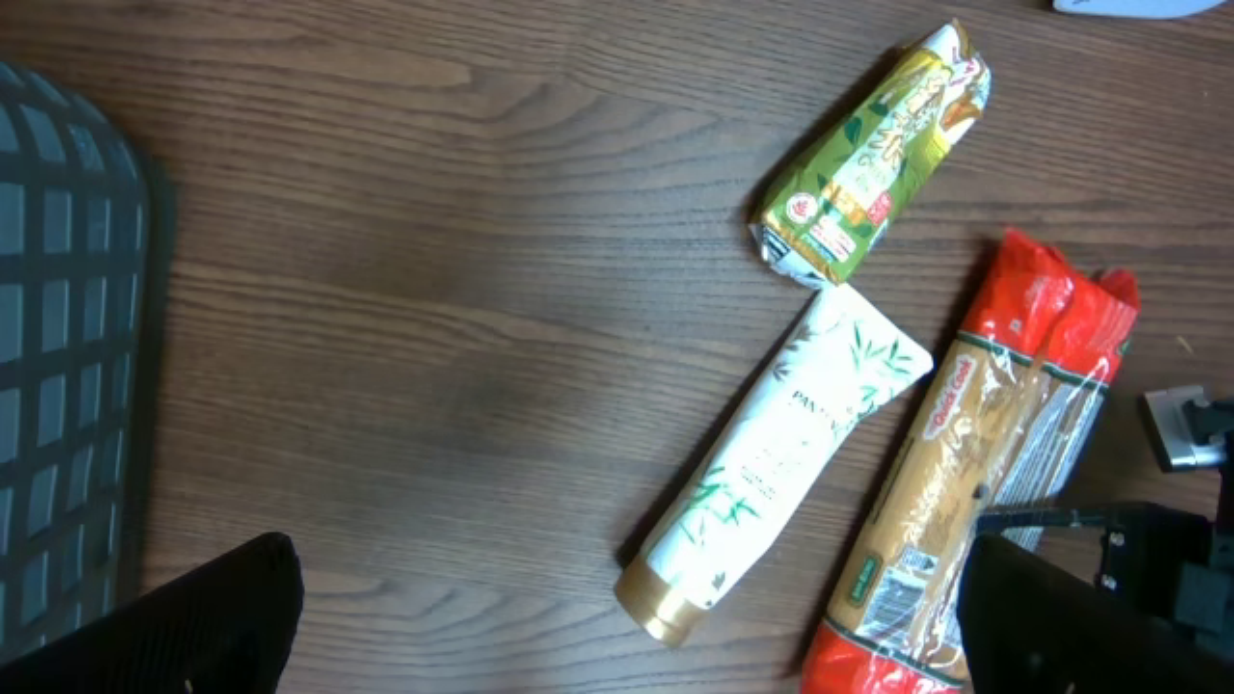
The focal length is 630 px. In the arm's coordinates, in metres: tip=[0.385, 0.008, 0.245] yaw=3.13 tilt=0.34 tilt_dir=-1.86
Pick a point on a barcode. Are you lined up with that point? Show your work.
Barcode: pixel (897, 594)
Spot straight below the gripper: (573, 351)
Offset right in the picture ≈ 0.177 m
Offset up in the picture ≈ -0.131 m
Picture right, in the arm's axes = (cos(yaw), sin(yaw)) = (cos(3.13), sin(3.13)) = (-1.000, 0.012)
Picture up, in the arm's axes = (-sin(yaw), cos(yaw)) = (-0.012, -1.000)
Move = offset right × picture right + offset up × picture up = 0.177 × (-1.000, 0.012) + (-0.131) × (-0.012, -1.000) = (-0.175, 0.133) m
New position = tip + move = (0.385, 0.008) + (-0.175, 0.133) = (0.210, 0.141) m
Distance to move = √((-0.175)² + 0.133²) = 0.220 m
Lined up (within 0.02 m)? 0.220 ≥ 0.02, so no
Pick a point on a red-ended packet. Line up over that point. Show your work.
Red-ended packet: pixel (1005, 421)
Spot straight below the gripper: (573, 351)
Offset right in the picture ≈ 0.233 m
Offset up in the picture ≈ -0.035 m
Picture right, in the arm's axes = (cos(yaw), sin(yaw)) = (cos(3.13), sin(3.13)) = (-1.000, 0.012)
Picture up, in the arm's axes = (-sin(yaw), cos(yaw)) = (-0.012, -1.000)
Move = offset right × picture right + offset up × picture up = 0.233 × (-1.000, 0.012) + (-0.035) × (-0.012, -1.000) = (-0.233, 0.038) m
New position = tip + move = (0.385, 0.008) + (-0.233, 0.038) = (0.152, 0.046) m
Distance to move = √((-0.233)² + 0.038²) = 0.236 m
Lined up to begin with (within 0.02 m)? 0.236 ≥ 0.02, so no
